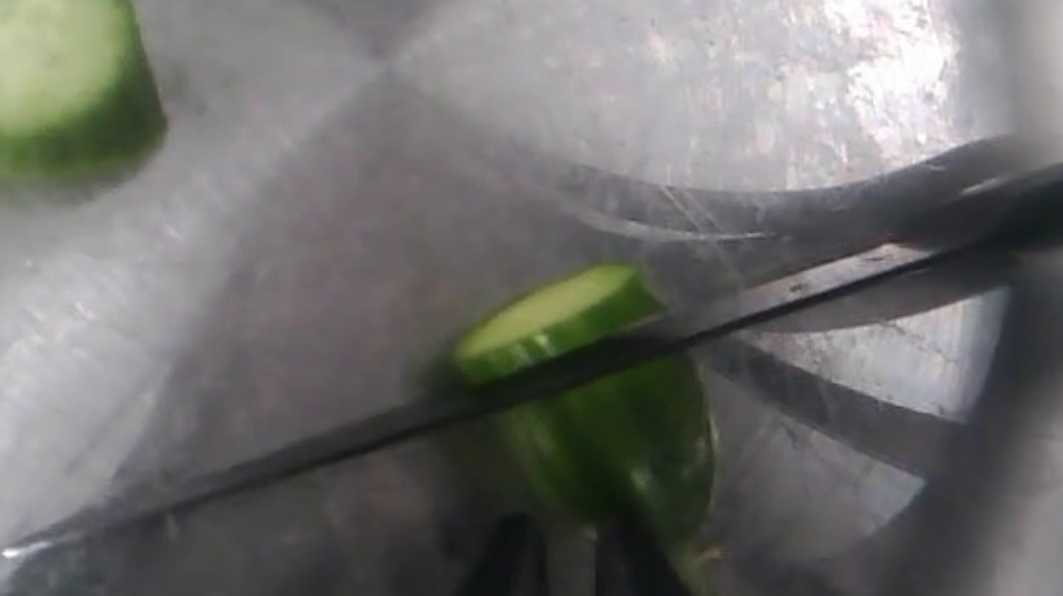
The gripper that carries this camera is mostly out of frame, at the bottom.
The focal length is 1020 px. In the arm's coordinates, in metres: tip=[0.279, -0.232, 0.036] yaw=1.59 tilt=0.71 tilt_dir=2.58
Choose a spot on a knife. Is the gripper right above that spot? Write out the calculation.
Knife: at (522, 388)
Spot straight below the gripper: (554, 590)
Offset right in the picture ≈ -0.008 m
Offset up in the picture ≈ 0.023 m
Picture right, in the arm's axes = (cos(yaw), sin(yaw)) = (cos(1.59), sin(1.59)) = (-0.019, 1.000)
Picture up, in the arm's axes = (-sin(yaw), cos(yaw)) = (-1.000, -0.019)
Move = offset right × picture right + offset up × picture up = -0.008 × (-0.019, 1.000) + 0.023 × (-1.000, -0.019) = (-0.023, -0.008) m
Target = tip + move = (0.279, -0.232) + (-0.023, -0.008) = (0.256, -0.240) m
Length of the move = √((-0.023)² + (-0.008)²) = 0.024 m
Lined up (within 0.02 m)? 0.024 ≥ 0.02, so no
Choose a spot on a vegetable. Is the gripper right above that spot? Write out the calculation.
Vegetable: at (615, 430)
Spot straight below the gripper: (554, 590)
Offset right in the picture ≈ 0.002 m
Offset up in the picture ≈ 0.019 m
Picture right, in the arm's axes = (cos(yaw), sin(yaw)) = (cos(1.59), sin(1.59)) = (-0.019, 1.000)
Picture up, in the arm's axes = (-sin(yaw), cos(yaw)) = (-1.000, -0.019)
Move = offset right × picture right + offset up × picture up = 0.002 × (-0.019, 1.000) + 0.019 × (-1.000, -0.019) = (-0.019, 0.002) m
Target = tip + move = (0.279, -0.232) + (-0.019, 0.002) = (0.260, -0.230) m
Length of the move = √((-0.019)² + 0.002²) = 0.019 m
Lined up (within 0.02 m)? 0.019 < 0.02, so yes
